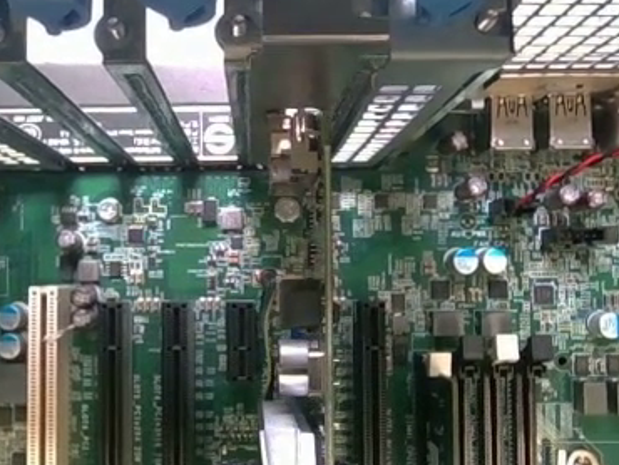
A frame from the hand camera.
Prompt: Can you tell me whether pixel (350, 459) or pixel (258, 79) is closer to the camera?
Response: Pixel (258, 79), it seems.

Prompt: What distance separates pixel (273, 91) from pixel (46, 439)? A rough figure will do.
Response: Close to 14 cm.

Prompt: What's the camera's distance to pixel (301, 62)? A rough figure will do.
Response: It's about 11 cm away.

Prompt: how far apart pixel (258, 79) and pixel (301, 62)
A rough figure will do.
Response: Close to 1 cm.

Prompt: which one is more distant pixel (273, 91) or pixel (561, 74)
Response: It would be pixel (561, 74).

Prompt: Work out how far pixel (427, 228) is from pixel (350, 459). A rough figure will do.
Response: Looks like 8 cm.

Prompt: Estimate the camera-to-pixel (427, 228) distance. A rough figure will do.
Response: Depth: 22 cm.

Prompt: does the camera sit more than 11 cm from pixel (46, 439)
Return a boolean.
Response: True

